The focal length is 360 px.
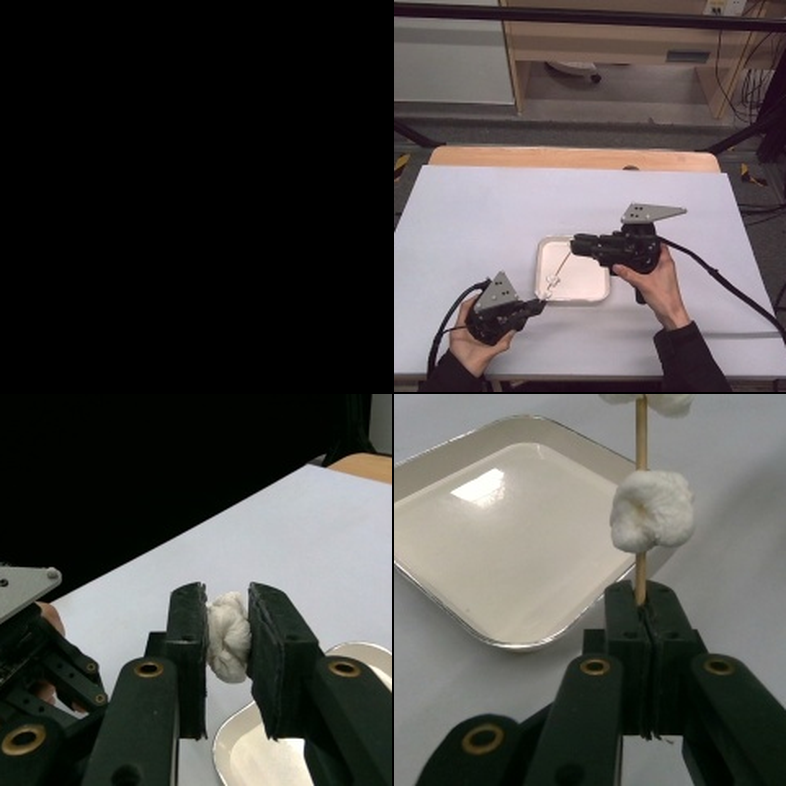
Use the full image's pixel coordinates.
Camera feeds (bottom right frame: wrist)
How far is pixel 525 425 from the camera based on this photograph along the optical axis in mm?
257

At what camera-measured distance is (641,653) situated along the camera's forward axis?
8.0 centimetres

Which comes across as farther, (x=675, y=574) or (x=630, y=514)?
(x=675, y=574)

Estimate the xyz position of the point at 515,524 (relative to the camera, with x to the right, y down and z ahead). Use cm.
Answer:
(-4.4, -3.9, 21.2)

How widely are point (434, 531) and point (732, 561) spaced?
175mm

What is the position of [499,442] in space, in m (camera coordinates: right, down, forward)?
(-0.064, -0.105, 0.253)

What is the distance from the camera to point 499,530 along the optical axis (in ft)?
0.681

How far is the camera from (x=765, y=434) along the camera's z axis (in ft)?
1.010

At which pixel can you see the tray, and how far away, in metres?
(401, 569), 0.164 metres

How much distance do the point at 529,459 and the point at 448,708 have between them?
0.579ft

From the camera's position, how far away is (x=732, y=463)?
0.275m

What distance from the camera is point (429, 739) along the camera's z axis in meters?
0.139

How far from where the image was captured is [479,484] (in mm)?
231

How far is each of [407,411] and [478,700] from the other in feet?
0.821

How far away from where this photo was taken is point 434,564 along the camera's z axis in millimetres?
189

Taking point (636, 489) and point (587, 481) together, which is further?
point (587, 481)

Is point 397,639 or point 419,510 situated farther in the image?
point 419,510

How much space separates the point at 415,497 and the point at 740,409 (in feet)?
0.984
